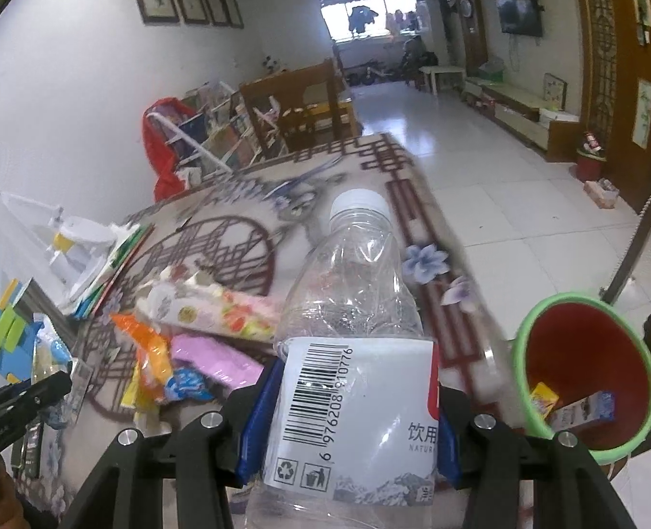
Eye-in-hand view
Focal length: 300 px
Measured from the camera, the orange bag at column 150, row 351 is 25.7 centimetres away.
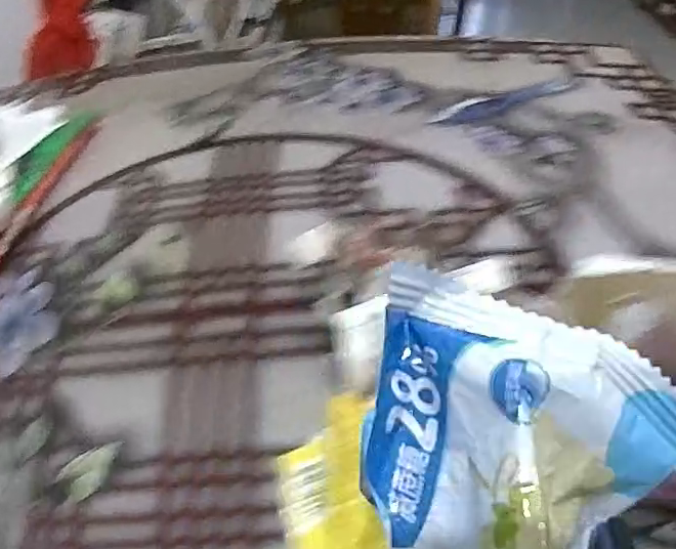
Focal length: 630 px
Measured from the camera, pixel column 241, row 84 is 63.5 centimetres away.
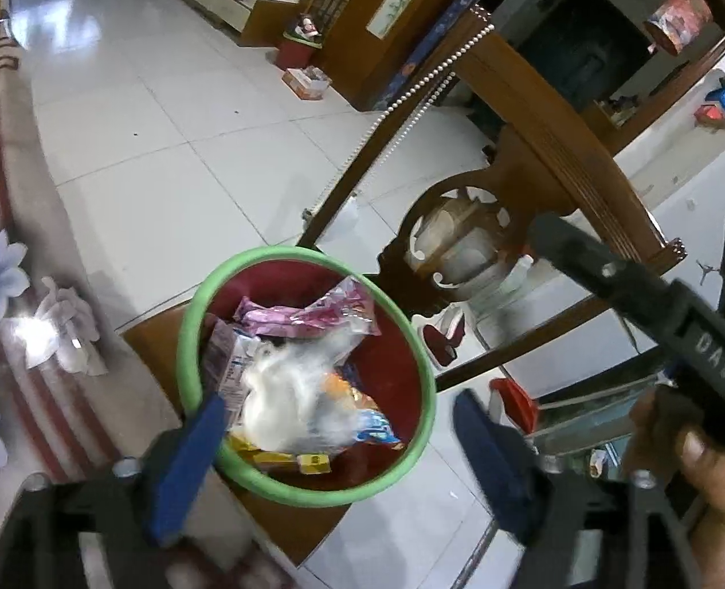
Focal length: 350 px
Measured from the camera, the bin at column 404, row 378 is 37.8 centimetres away.
